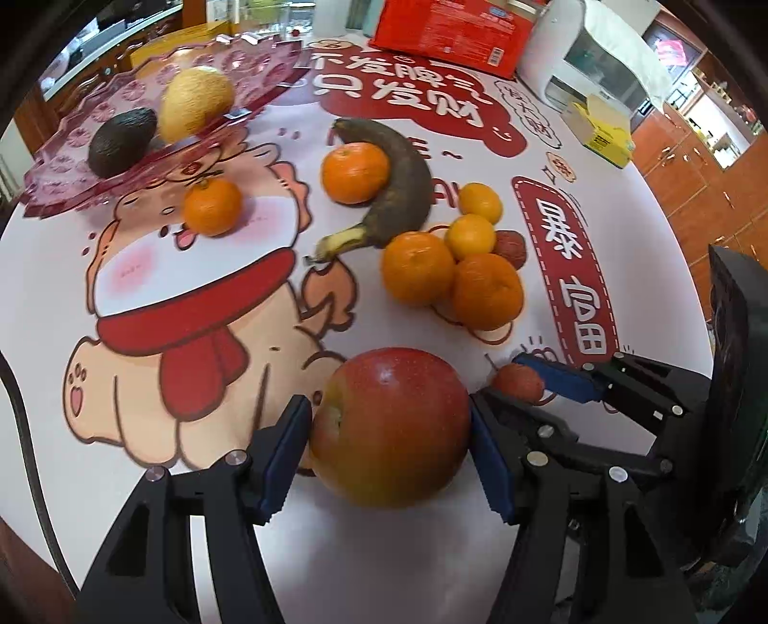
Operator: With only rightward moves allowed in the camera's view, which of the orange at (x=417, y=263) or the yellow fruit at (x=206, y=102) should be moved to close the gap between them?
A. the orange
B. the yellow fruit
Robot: B
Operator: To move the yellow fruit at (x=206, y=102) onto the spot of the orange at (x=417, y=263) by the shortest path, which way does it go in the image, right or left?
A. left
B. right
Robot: B
